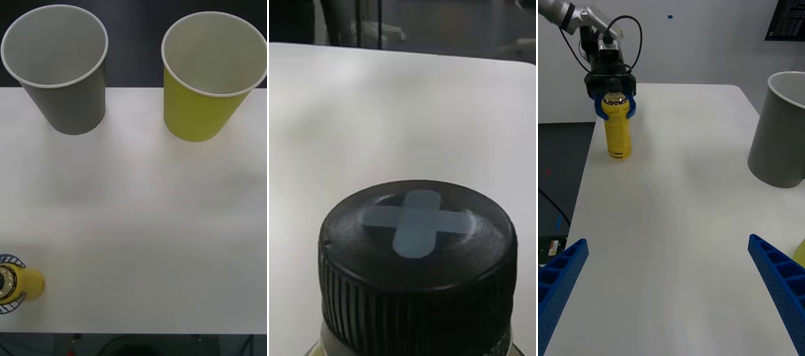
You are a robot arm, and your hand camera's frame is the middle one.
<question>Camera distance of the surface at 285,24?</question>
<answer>It's 60.5 in away.</answer>
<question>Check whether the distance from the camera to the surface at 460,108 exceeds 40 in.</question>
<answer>No.</answer>
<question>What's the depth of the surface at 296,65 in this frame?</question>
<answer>Its depth is about 34.7 in.</answer>
